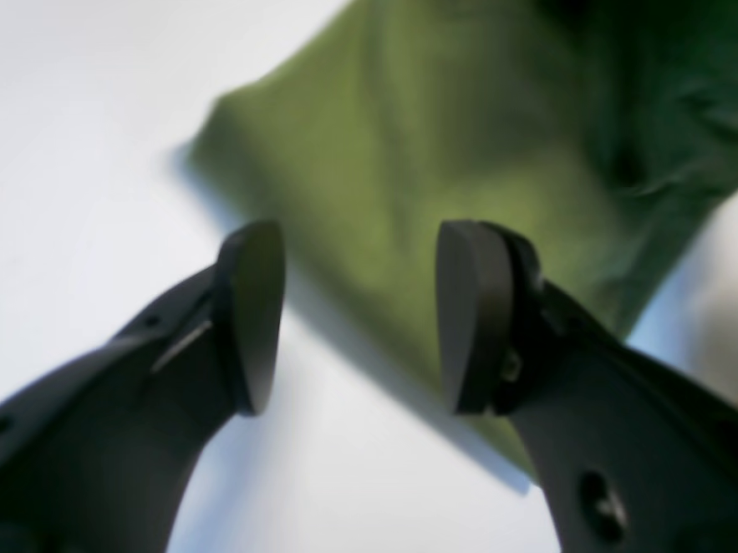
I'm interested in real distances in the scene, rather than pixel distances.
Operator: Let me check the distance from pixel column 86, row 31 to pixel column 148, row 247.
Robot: The 3D distance between pixel column 86, row 31 and pixel column 148, row 247 comes to 7.2 centimeters.
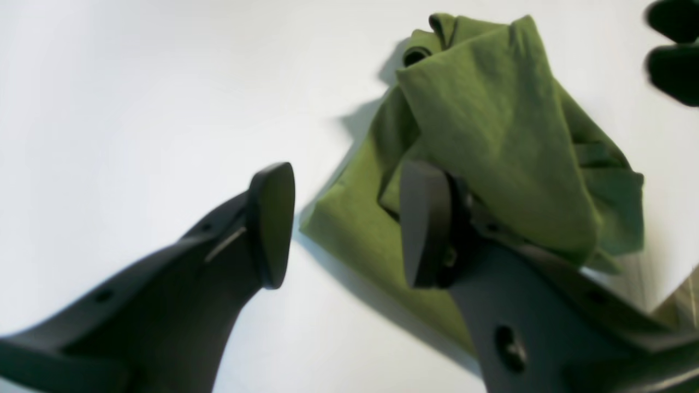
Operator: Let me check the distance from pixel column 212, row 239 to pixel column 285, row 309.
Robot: The 3D distance between pixel column 212, row 239 and pixel column 285, row 309 comes to 11.6 centimeters.
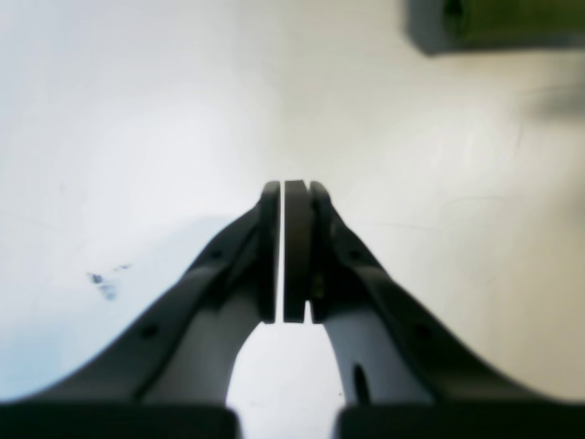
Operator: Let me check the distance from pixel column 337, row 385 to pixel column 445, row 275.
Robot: The 3D distance between pixel column 337, row 385 and pixel column 445, row 275 comes to 6.7 centimeters.
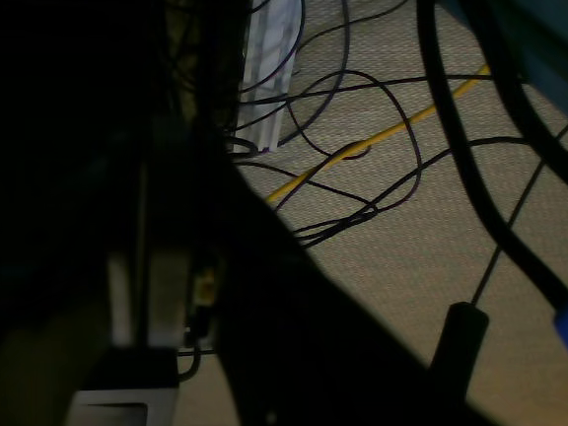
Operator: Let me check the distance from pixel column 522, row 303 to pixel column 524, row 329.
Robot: The 3D distance between pixel column 522, row 303 and pixel column 524, row 329 comes to 8.9 centimeters.
